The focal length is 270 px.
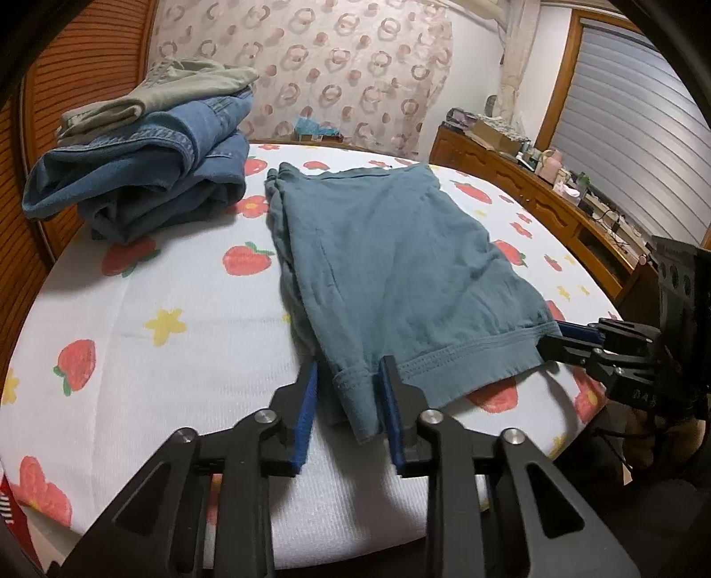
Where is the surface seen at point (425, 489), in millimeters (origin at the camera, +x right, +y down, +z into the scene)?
(34, 85, 99)

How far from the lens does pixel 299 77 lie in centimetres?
151.4

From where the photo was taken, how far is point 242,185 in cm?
20.0

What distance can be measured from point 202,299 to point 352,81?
220.4cm

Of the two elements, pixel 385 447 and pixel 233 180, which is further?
pixel 233 180

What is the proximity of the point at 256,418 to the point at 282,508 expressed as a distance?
0.157ft

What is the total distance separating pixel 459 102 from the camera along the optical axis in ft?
5.827

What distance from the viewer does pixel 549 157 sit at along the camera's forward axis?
4.183 feet

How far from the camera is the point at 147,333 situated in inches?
4.79

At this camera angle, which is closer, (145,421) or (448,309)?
(145,421)

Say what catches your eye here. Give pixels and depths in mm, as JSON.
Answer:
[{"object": "strawberry-print bed sheet", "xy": [156, 355], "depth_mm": 115}, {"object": "wooden dresser", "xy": [534, 196], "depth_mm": 1234}]

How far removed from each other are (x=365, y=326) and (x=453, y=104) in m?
2.506

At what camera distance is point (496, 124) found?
1.533 metres

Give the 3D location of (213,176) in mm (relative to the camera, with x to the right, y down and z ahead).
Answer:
(-102, -93, 174)

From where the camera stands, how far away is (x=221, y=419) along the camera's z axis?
0.342 ft

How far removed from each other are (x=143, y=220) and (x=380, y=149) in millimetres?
2239

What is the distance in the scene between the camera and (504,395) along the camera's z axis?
14.4 cm
